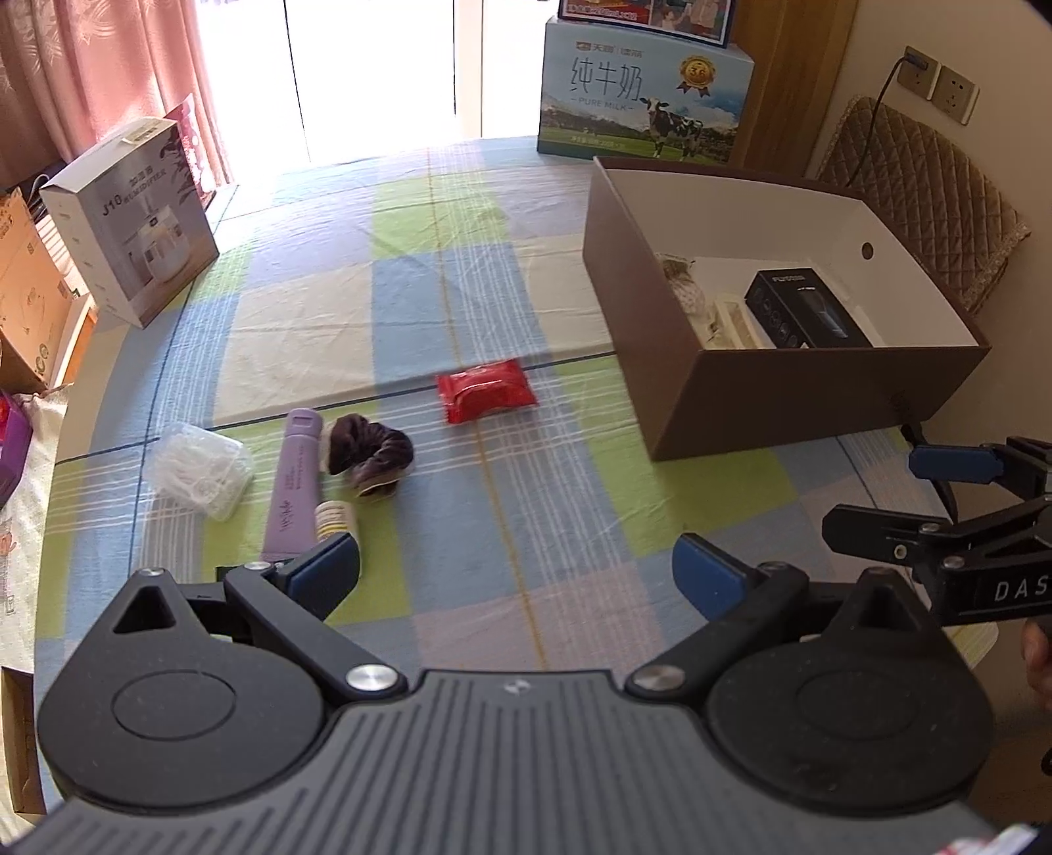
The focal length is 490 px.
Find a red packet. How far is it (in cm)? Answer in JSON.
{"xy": [473, 393], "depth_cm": 35.8}
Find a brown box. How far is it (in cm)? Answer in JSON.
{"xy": [740, 223], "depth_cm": 46.6}
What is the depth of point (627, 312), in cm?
36.9
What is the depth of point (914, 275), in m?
0.378
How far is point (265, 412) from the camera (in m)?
0.368
